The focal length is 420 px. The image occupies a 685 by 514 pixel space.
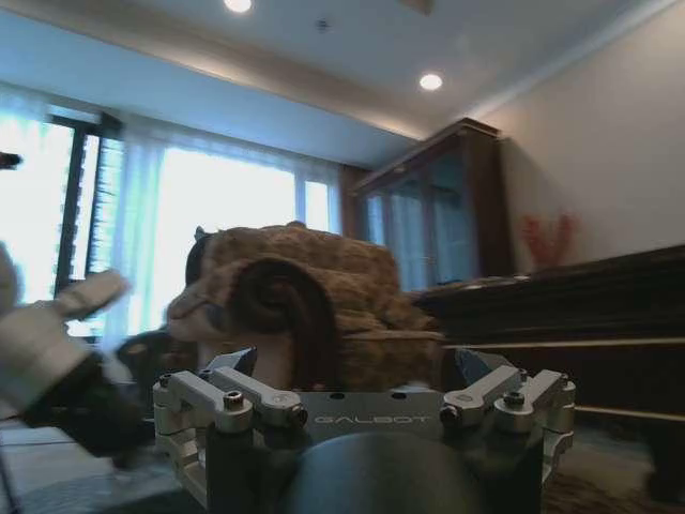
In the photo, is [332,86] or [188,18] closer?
[188,18]

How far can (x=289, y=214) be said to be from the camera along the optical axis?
418.7 centimetres

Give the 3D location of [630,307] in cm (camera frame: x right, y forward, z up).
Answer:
(38.5, 54.5, -6.4)

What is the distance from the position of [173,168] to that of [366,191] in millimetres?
1846

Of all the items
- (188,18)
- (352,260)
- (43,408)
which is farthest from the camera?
(188,18)

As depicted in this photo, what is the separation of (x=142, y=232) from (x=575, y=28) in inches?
142.48

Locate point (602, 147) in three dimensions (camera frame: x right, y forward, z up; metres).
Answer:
(1.742, 2.737, 0.739)

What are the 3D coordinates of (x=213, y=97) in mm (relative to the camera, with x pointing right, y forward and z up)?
(-984, 3314, 1281)

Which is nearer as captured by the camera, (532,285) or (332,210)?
(532,285)

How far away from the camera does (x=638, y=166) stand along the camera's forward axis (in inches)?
99.84

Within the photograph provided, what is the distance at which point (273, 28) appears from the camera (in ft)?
9.466

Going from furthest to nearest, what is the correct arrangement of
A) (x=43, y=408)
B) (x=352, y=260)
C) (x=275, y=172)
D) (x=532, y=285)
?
(x=275, y=172), (x=352, y=260), (x=532, y=285), (x=43, y=408)

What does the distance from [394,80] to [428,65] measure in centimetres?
31.3

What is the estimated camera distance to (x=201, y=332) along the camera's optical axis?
1.383m

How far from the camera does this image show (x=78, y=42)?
2.682 m

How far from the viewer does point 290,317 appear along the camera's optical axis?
46.07 inches

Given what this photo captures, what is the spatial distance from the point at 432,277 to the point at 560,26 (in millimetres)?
2012

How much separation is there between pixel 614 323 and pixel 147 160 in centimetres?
374.8

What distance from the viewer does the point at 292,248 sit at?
1.926 m

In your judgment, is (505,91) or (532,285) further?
(505,91)

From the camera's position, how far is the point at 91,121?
3465 mm

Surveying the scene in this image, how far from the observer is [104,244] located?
3.313 meters

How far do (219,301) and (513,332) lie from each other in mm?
718
